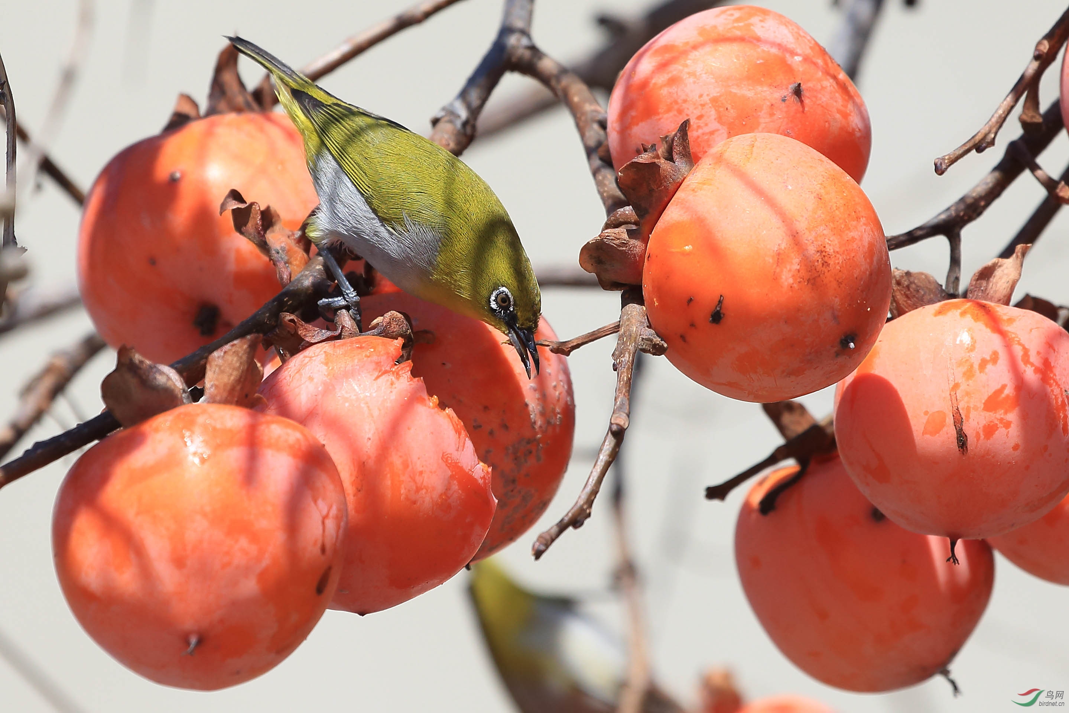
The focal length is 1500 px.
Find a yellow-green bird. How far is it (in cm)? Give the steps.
Pixel: (409, 211)
Opposite edges: (227, 38), (538, 358)
Apparent span = √((538 - 227)² + (358 - 38)²) = 446 px
Real span ≈ 10.0 cm
Distance from the camera = focal length × real span / apparent span = 1500 × 10.0 / 446 = 33.6 cm
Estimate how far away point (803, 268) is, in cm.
22.3
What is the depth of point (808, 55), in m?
0.263
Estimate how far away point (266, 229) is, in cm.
27.4
